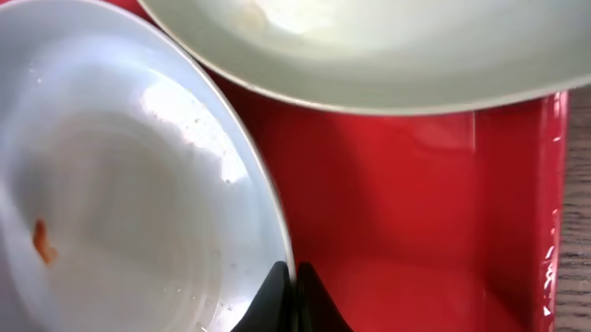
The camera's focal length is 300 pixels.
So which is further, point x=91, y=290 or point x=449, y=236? Point x=91, y=290
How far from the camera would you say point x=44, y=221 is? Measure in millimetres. 143 millimeters
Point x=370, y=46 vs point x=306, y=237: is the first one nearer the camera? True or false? True
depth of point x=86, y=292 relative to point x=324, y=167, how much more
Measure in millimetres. 37 millimeters
